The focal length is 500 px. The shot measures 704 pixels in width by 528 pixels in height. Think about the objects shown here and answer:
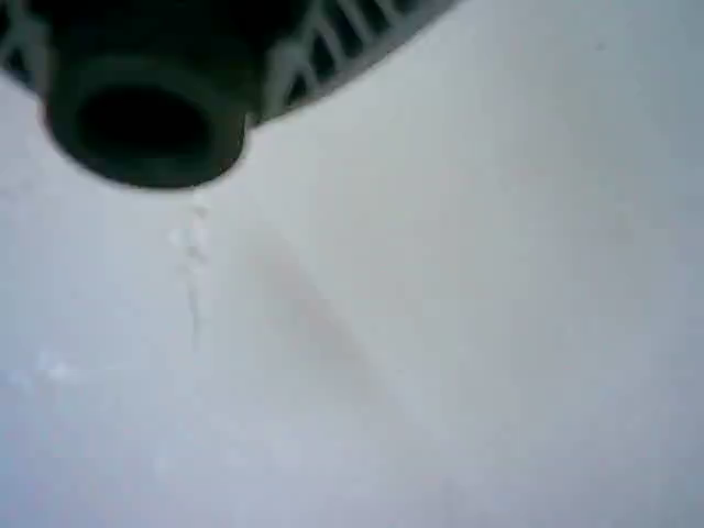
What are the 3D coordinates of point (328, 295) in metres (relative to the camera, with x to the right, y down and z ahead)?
(-0.008, 0.017, 0.217)

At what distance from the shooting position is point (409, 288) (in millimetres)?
210

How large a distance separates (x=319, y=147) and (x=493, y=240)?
0.079m

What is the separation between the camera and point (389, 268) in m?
0.210

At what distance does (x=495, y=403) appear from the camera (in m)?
0.213

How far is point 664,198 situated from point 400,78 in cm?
10.7

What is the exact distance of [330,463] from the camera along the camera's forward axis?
23.4 centimetres

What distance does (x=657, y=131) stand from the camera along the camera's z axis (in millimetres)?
180

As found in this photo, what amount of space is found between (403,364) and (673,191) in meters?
0.123

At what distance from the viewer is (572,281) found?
0.196 metres

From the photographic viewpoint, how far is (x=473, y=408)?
21.5 cm

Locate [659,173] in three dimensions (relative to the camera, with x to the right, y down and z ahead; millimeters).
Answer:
(114, -30, 183)

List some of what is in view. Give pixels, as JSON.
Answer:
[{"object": "black sleeve", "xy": [144, 127]}]

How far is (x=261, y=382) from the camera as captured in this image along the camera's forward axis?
233mm

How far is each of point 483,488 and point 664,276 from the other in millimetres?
117
